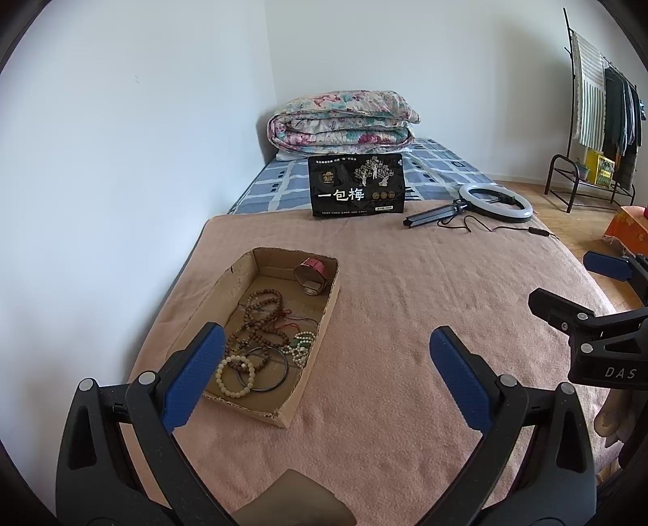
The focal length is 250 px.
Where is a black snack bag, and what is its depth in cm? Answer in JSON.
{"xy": [347, 185], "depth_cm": 58.6}
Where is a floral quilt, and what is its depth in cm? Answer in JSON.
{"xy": [363, 121], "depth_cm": 106.3}
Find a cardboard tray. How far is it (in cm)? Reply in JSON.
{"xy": [264, 267], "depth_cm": 45.0}
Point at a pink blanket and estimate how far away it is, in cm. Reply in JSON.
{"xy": [379, 430], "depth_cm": 22.8}
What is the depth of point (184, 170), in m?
0.527
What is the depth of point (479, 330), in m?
0.312
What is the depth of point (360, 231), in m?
0.562
